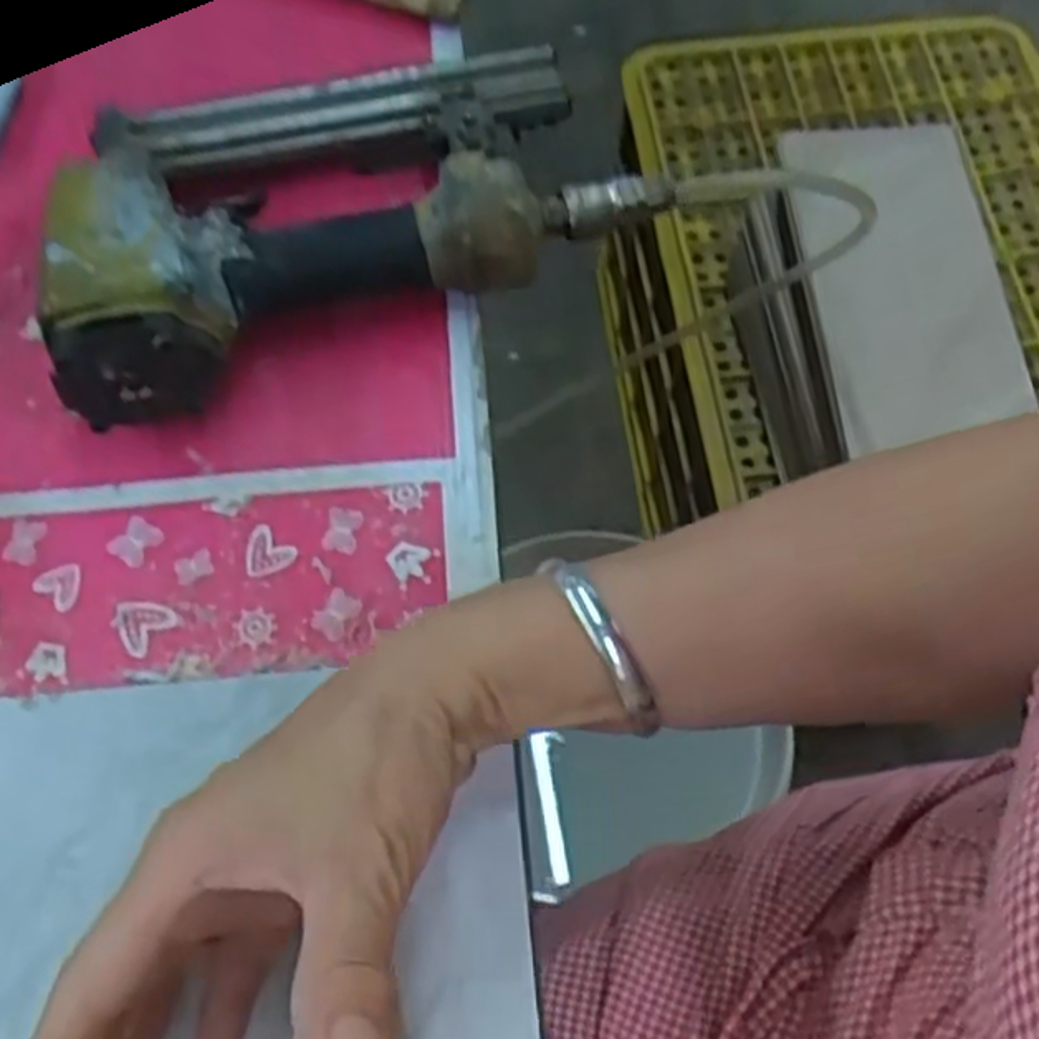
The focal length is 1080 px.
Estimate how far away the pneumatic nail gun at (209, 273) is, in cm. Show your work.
Edges: (36, 306), (570, 97)
Physical span: about 24.2 cm
Apparent span = sqrt((570 - 36)^2 + (306 - 97)^2) = 573 px
Distance = focal length * physical span / apparent span = 1080 * 24.2 / 573 = 45.6 cm
